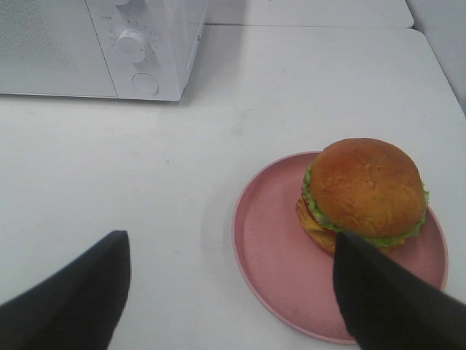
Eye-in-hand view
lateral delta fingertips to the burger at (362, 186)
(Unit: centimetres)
Right: 11.7 cm.

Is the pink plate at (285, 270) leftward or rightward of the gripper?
Right.

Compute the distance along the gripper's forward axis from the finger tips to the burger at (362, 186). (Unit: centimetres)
Approx. 18.7 cm.

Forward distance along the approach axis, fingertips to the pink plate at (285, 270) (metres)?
Approx. 0.204 m.

